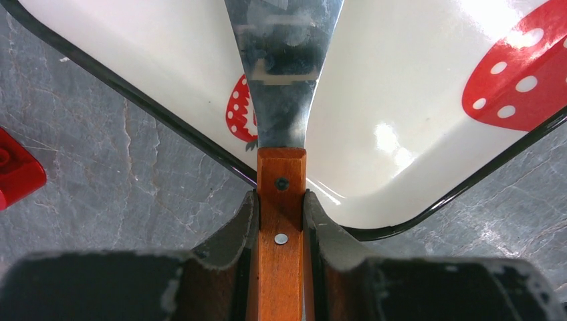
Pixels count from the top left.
**Tell me the distance from the viewpoint to the red cap near (17, 174). Answer in inches. Just the number.**
8.3

**Which of the two, point (313, 221) or point (445, 238), is further from the camera?**
point (445, 238)

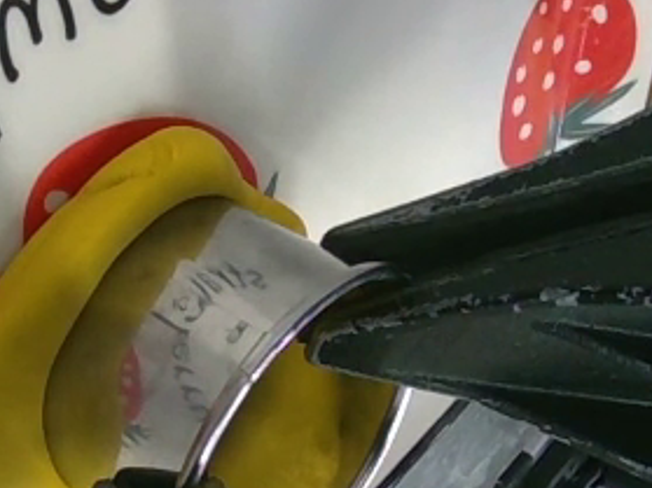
**Tell me the distance from the viewpoint to point (643, 465). Answer in inches. Just the number.**
6.6

**Which of the two, point (218, 402) or point (597, 40), is further from the camera?**
point (597, 40)

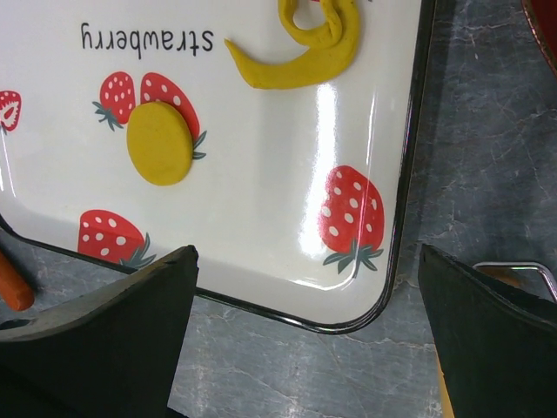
**Tell me the distance from the viewpoint to the round dumpling wrapper near (159, 143). Answer in inches. Just the number.**
9.9

**Which of the two, the tray near (274, 227) or the crescent dough near (303, 60), is further from the camera?**
tray

